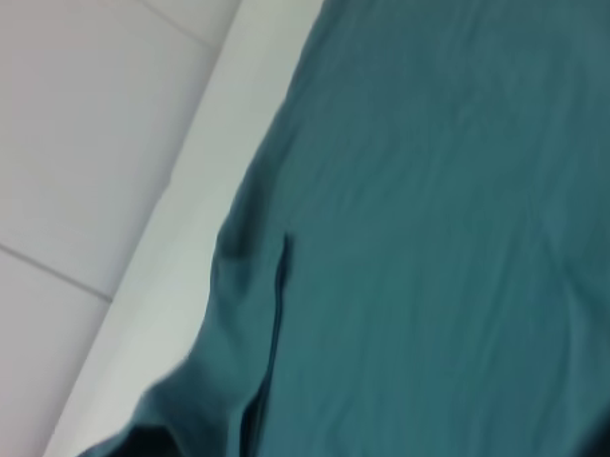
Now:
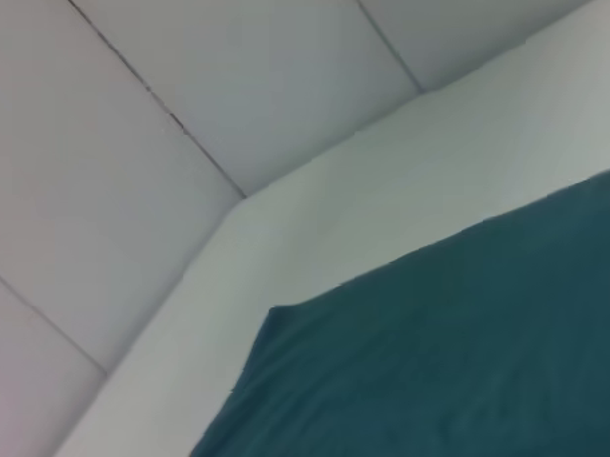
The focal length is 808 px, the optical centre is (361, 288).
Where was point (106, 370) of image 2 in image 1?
[215, 48]
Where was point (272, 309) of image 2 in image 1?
out of view
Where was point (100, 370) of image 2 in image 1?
[210, 48]
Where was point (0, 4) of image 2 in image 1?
out of view
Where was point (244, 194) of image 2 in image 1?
out of view
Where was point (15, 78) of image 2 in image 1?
out of view
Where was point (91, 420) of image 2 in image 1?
[213, 92]
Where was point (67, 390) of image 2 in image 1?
[186, 75]
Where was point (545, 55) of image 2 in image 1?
out of view
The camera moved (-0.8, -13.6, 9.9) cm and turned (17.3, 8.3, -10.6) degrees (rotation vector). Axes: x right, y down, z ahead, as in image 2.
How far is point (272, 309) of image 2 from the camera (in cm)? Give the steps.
In image 1: out of view, so can't triangulate
Depth by eye ≈ 80.1 cm
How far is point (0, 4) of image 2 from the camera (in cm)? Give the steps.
In image 1: out of view, so can't triangulate
Depth by eye ≈ 105.9 cm
